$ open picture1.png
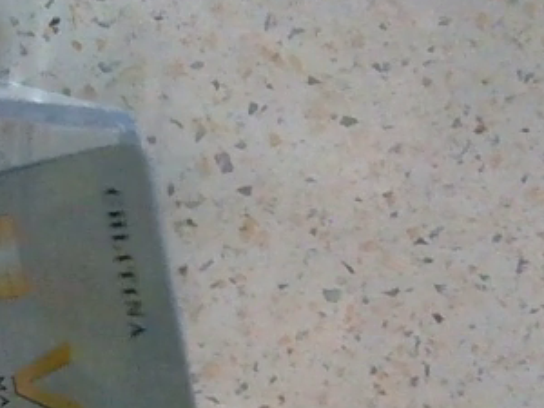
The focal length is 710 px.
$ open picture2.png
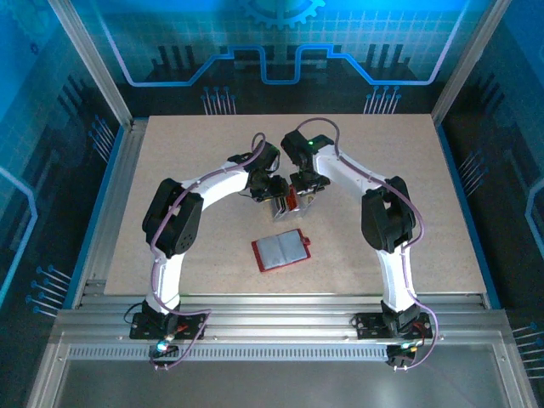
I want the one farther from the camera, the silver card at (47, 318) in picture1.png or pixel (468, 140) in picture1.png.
Pixel (468, 140) in picture1.png is farther.
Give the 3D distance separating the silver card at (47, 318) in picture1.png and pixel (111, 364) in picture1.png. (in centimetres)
About 1.1 centimetres apart.
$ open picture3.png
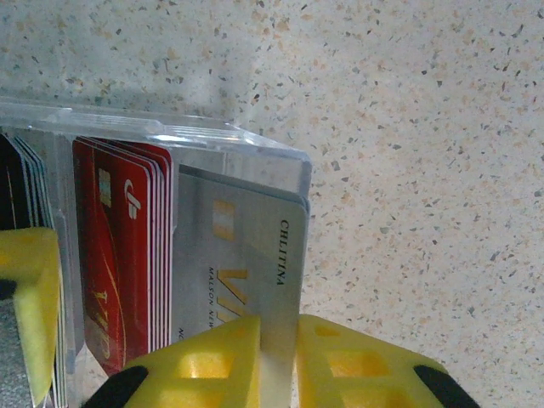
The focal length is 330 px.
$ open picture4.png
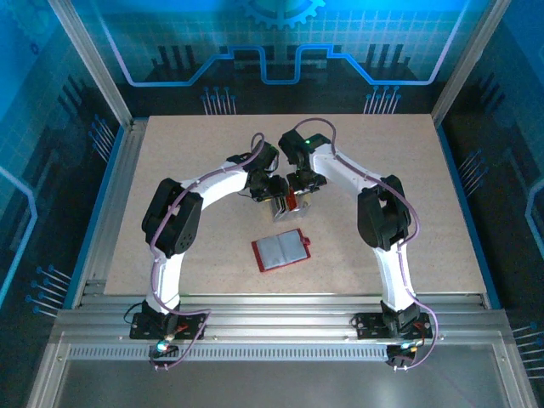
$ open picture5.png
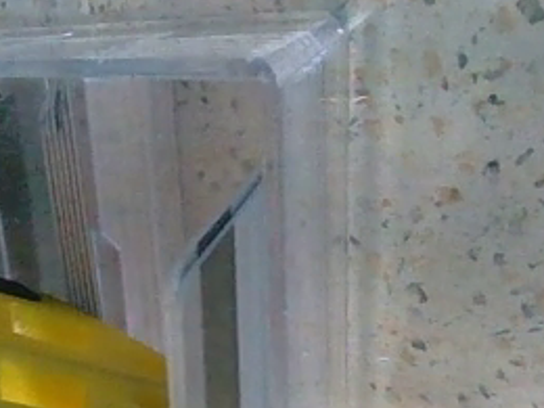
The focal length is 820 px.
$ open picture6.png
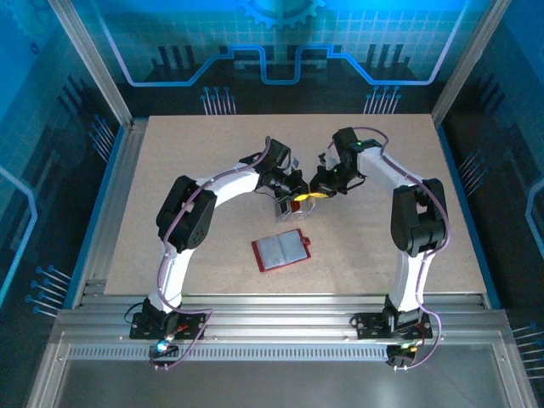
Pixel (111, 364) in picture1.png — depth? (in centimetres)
That's 8.5 centimetres.
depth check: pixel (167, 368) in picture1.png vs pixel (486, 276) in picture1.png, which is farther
Pixel (486, 276) in picture1.png, by depth.
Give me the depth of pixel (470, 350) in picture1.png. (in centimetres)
Approximately 18.0 centimetres.
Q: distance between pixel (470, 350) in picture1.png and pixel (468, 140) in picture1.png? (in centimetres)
Approximately 5.1 centimetres.
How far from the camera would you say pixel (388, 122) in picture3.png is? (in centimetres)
I'd say 14.4 centimetres.
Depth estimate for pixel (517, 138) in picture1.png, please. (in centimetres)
Around 17.2 centimetres.
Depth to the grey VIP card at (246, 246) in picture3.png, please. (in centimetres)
Close to 9.1 centimetres.
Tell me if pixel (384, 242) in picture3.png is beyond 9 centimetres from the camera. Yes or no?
yes
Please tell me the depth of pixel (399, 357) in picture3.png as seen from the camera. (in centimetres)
About 6.6 centimetres from the camera.
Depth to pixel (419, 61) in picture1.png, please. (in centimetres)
I'd say 16.2 centimetres.
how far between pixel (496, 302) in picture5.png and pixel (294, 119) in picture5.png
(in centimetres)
Straight line: 4.9 centimetres.
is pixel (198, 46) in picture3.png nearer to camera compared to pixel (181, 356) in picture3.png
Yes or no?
no
